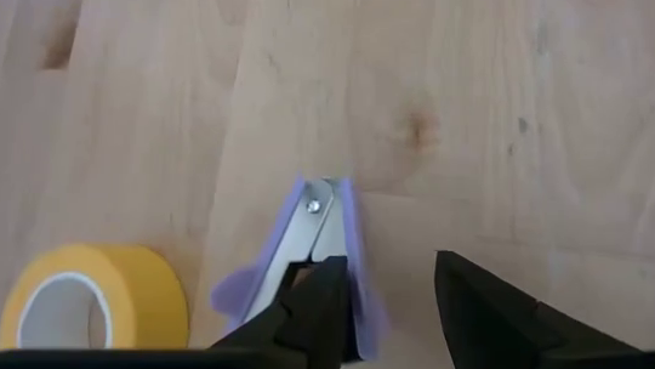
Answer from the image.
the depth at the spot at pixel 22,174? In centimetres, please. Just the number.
18.7
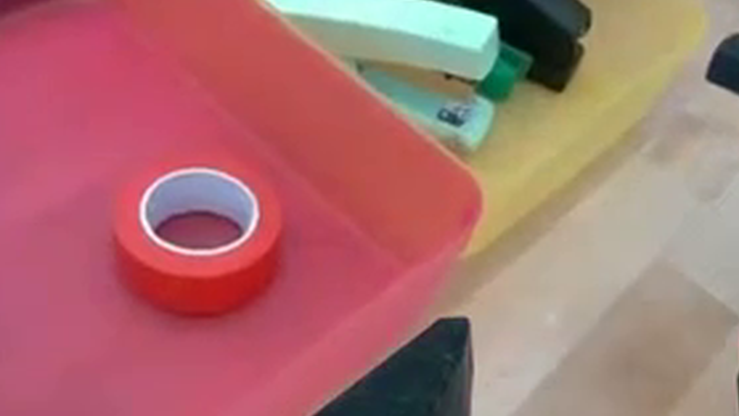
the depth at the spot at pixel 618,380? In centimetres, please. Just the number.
34.7
